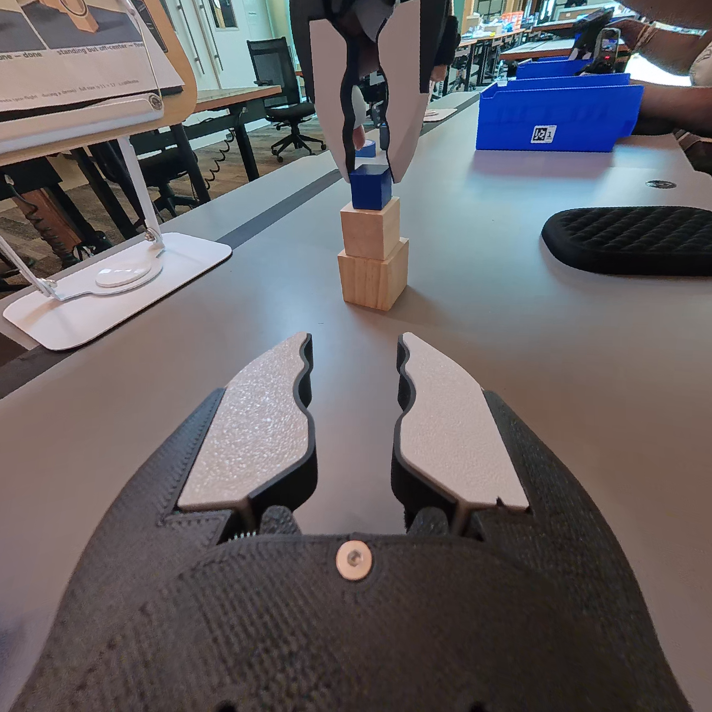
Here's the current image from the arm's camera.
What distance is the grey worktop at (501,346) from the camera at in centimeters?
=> Close to 24.7 centimetres.
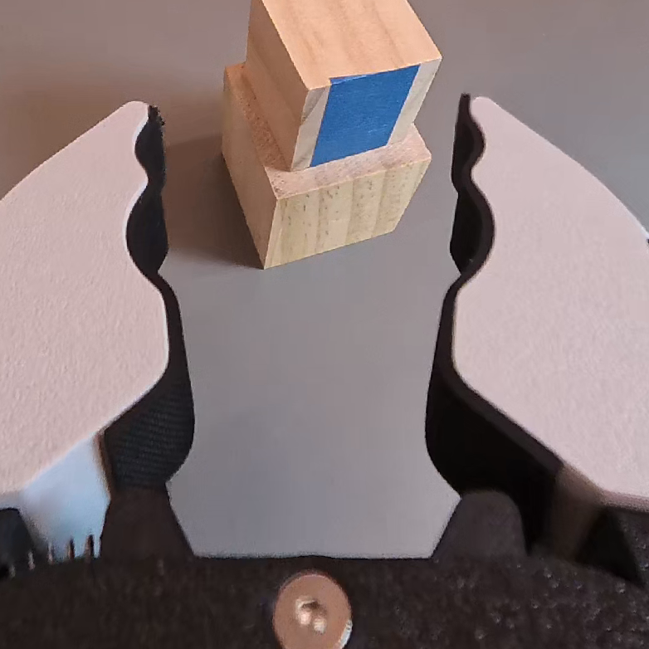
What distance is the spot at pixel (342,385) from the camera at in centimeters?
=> Close to 22.5 centimetres.
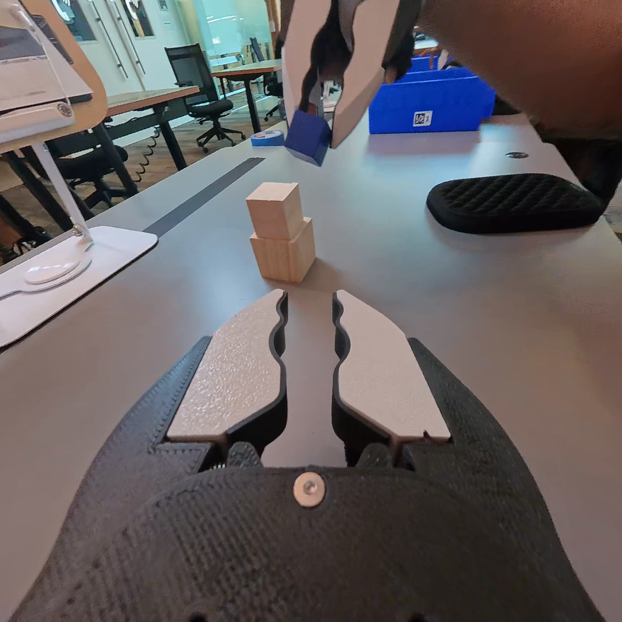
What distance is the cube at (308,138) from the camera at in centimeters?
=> Close to 18.9 centimetres.
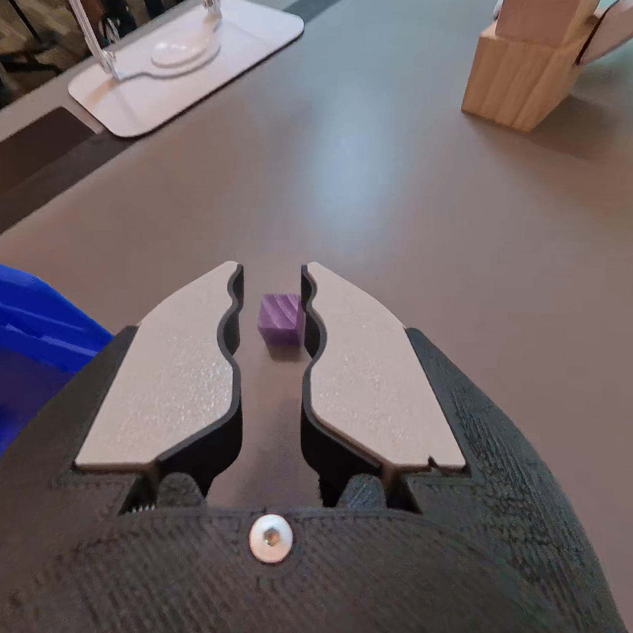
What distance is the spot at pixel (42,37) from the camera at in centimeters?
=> Close to 202.8 centimetres.
